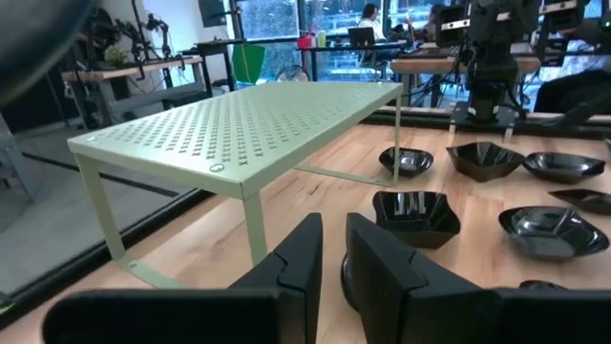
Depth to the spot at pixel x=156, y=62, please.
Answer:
3.532m.
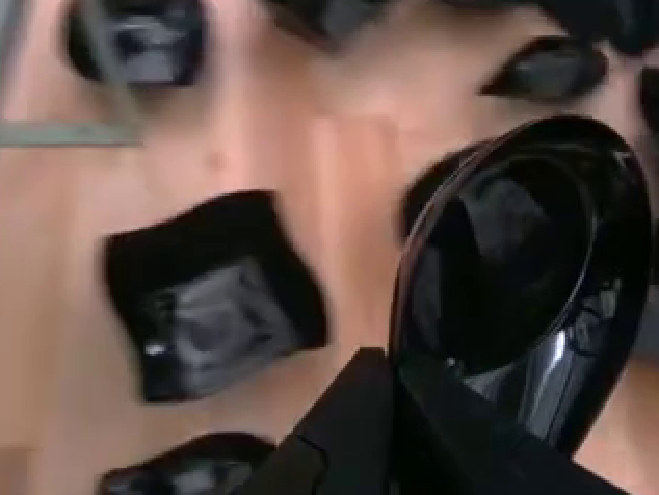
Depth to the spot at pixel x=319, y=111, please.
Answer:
0.390m.
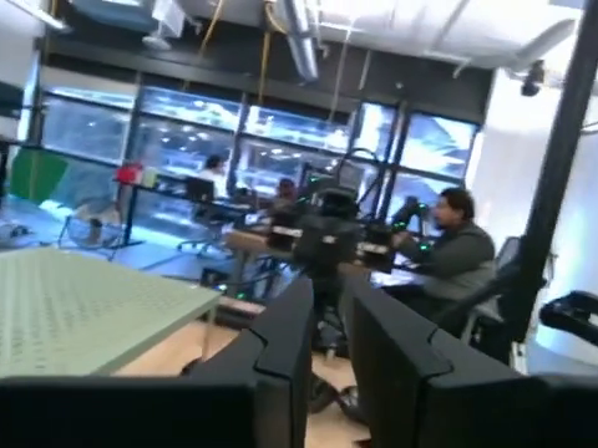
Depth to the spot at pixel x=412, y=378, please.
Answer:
0.062m.
